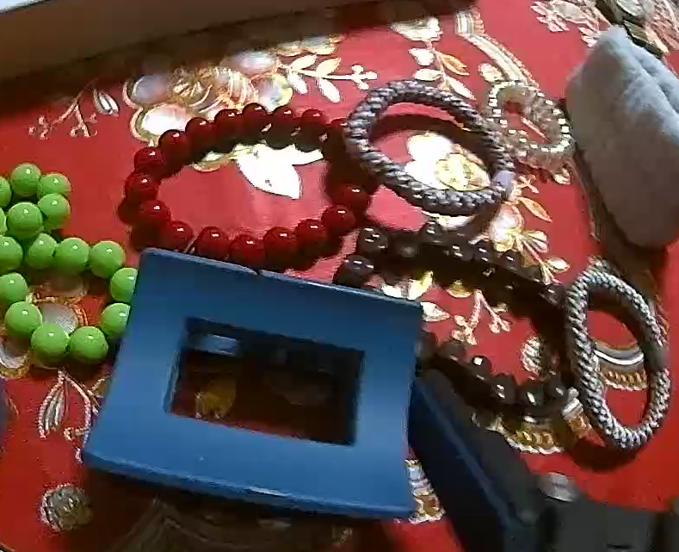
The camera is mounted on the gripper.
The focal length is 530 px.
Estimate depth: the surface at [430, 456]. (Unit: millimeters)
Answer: It's 104 millimeters away.
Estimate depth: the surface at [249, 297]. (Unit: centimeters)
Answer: The camera is 10.9 centimeters from the surface at [249, 297].
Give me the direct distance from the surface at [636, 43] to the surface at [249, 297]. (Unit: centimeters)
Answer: About 29.4 centimeters.
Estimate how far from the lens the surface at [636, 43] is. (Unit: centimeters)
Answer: Roughly 26.5 centimeters from the viewpoint.
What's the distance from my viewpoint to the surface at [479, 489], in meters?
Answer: About 0.084 meters from the camera.
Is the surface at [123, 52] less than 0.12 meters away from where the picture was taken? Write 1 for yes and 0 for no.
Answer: 0
